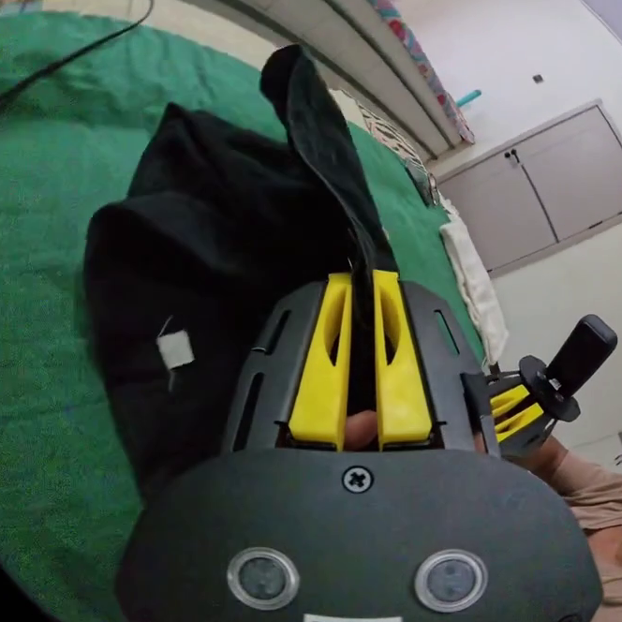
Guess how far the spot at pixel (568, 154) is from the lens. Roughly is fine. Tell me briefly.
The depth of the spot at pixel (568, 154) is 142 centimeters.
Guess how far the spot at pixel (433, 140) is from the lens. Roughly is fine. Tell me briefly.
The depth of the spot at pixel (433, 140) is 204 centimeters.
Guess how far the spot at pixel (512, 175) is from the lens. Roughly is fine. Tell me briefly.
The depth of the spot at pixel (512, 175) is 189 centimeters.
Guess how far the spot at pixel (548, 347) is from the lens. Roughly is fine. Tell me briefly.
The depth of the spot at pixel (548, 347) is 194 centimeters.
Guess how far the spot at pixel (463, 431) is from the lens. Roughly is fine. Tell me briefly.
The depth of the spot at pixel (463, 431) is 6 centimeters.
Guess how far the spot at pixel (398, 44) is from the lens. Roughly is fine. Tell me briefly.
The depth of the spot at pixel (398, 44) is 91 centimeters.
